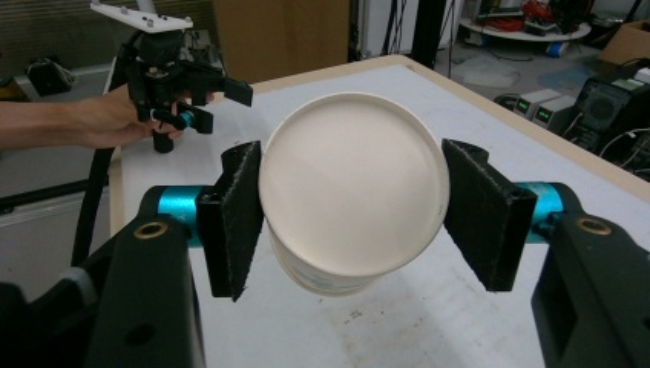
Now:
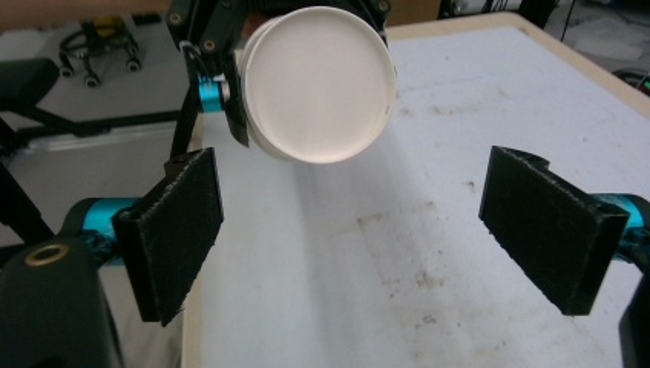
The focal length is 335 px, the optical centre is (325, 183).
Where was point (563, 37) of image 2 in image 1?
[450, 74]
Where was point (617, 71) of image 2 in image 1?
[497, 97]
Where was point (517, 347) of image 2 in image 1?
[432, 320]
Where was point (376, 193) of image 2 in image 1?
hidden
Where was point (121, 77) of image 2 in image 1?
[27, 150]
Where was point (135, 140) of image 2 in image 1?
[48, 215]
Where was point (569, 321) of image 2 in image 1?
[470, 289]
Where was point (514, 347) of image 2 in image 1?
[430, 321]
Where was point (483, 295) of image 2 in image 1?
[400, 283]
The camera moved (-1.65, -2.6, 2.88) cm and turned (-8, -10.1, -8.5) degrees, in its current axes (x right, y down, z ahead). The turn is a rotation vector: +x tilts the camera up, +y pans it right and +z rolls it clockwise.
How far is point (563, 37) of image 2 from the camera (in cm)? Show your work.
Same point in image 1: (450, 74)
Lens distortion: small
With the camera's turn undone = (450, 74) rotated by (8, 10.1, 8.5) degrees = (554, 34)
Parallax in x = 554 - 563 = -9 px, too small to triangulate
Depth by eye ~ 186.7 cm
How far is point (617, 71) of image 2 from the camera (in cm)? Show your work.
Same point in image 1: (497, 97)
Lens distortion: small
With the camera's turn undone = (497, 97) rotated by (8, 10.1, 8.5) degrees = (608, 67)
Parallax in x = 608 - 617 = -9 px, too small to triangulate
Depth by eye ~ 161.9 cm
